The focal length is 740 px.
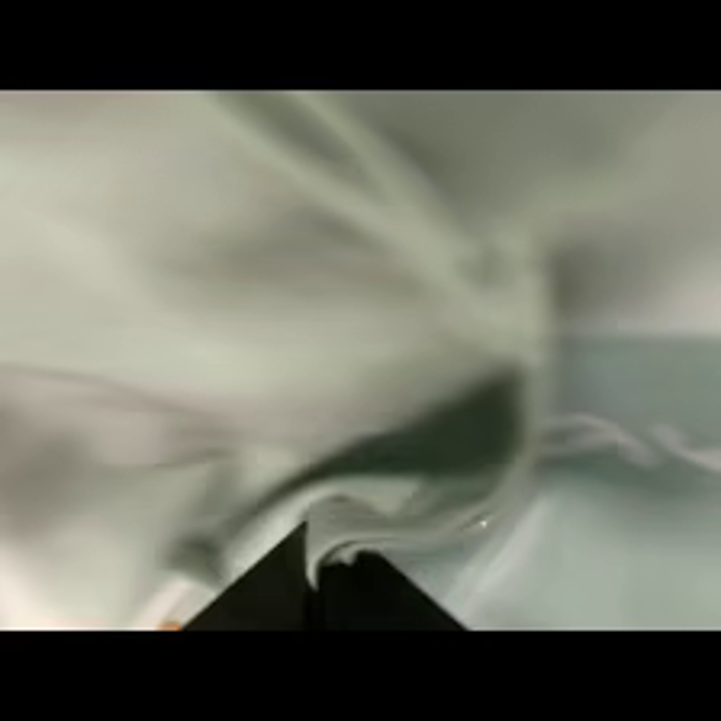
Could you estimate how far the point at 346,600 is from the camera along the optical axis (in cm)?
14.7

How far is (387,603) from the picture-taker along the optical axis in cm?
14.1

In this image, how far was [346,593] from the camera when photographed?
0.149 metres

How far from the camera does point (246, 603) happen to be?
0.141 metres

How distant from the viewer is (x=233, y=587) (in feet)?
0.485
